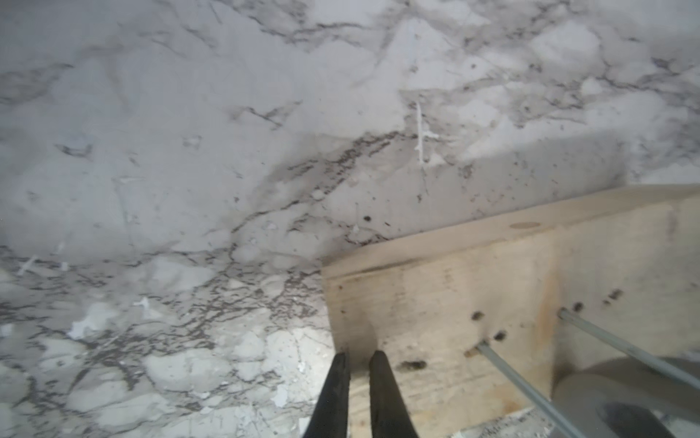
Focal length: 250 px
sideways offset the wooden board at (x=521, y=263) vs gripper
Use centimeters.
6.9 right

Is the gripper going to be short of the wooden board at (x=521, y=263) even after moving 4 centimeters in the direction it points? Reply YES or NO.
NO

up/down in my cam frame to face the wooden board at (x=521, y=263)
up

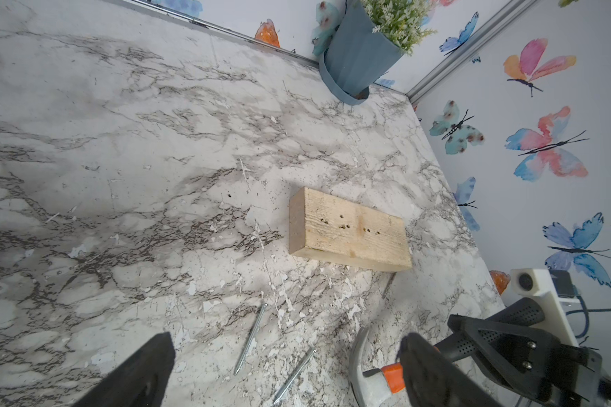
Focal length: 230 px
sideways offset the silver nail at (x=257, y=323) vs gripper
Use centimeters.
2.8 left

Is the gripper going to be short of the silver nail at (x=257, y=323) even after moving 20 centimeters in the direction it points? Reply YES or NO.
NO

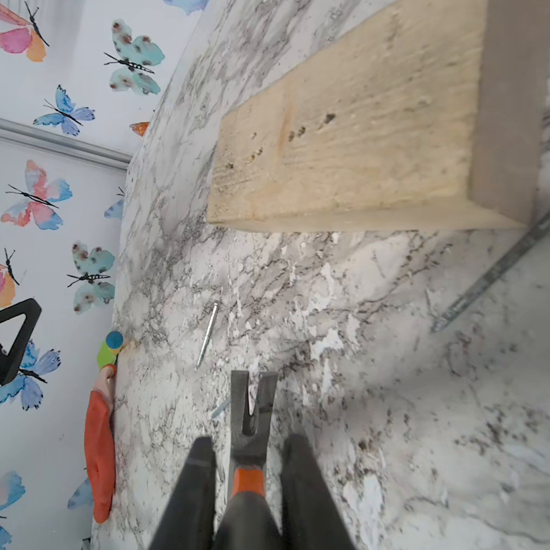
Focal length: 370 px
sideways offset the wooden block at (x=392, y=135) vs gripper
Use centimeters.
5.5 right

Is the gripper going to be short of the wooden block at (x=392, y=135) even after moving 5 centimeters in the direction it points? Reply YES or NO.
YES

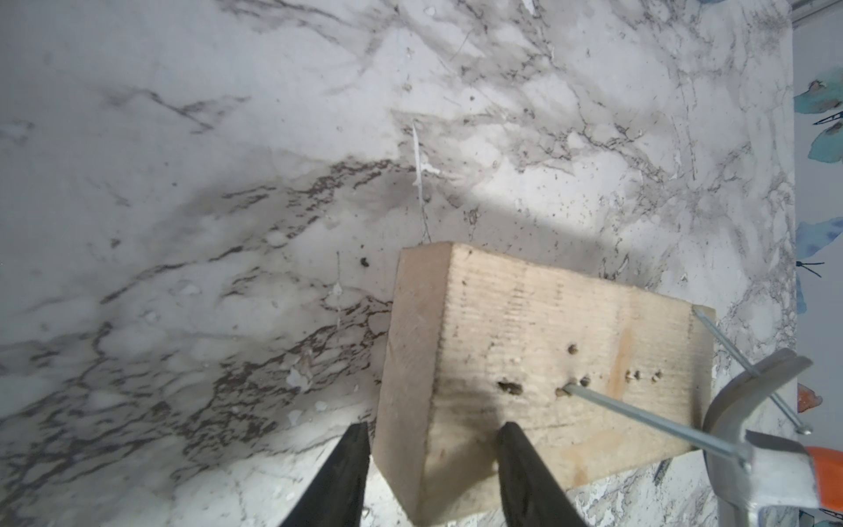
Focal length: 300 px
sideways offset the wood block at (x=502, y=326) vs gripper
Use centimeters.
2.5 right

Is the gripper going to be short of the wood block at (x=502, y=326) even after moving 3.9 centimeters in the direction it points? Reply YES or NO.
NO

